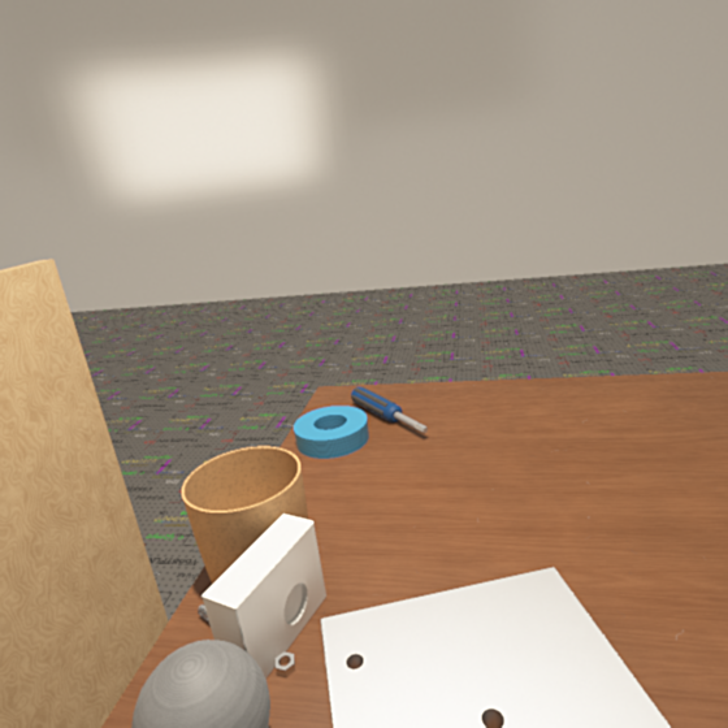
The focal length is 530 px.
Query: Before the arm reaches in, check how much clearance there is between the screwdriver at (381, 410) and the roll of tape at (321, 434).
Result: 2 centimeters
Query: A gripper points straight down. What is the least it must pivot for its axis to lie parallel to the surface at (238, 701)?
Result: 37 deg
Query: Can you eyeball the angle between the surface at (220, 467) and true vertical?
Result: 1 deg
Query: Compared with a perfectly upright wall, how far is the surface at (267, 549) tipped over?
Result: 90 deg
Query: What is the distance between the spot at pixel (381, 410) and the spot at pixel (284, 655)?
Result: 28 centimeters
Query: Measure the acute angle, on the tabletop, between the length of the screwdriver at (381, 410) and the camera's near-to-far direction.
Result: 30 deg
